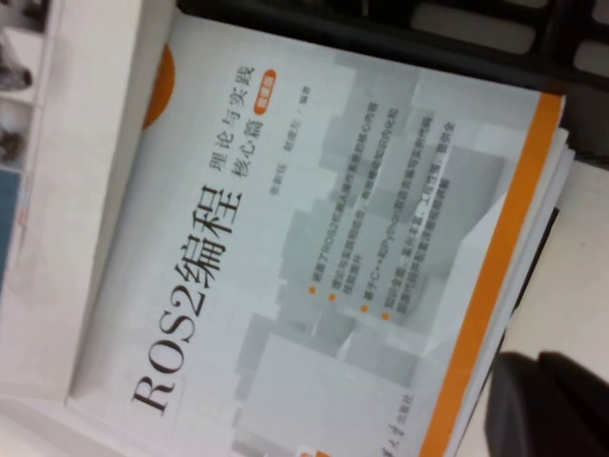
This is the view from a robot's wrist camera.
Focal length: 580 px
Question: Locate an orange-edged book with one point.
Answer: (314, 258)

